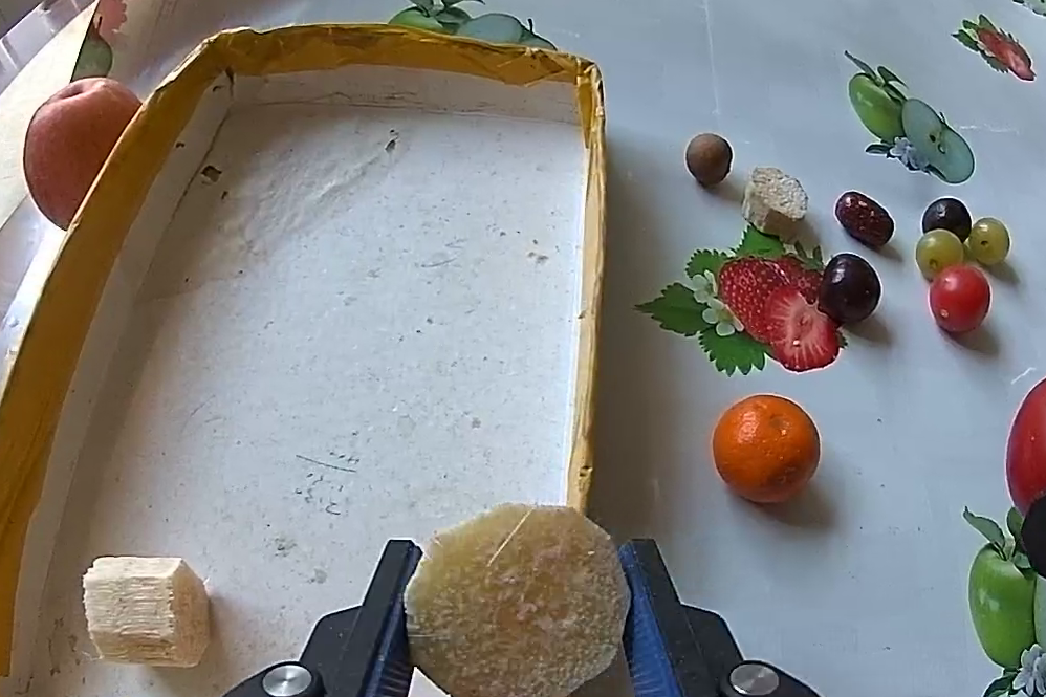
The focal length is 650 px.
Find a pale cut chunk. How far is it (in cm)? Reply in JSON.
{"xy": [518, 601], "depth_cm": 9.9}
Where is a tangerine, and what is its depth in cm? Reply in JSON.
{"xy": [762, 439], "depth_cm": 19.2}
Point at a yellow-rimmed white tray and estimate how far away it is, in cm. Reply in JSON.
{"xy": [314, 331], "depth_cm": 23.4}
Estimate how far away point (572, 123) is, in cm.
28.2
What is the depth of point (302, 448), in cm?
21.3
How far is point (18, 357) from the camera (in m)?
0.172
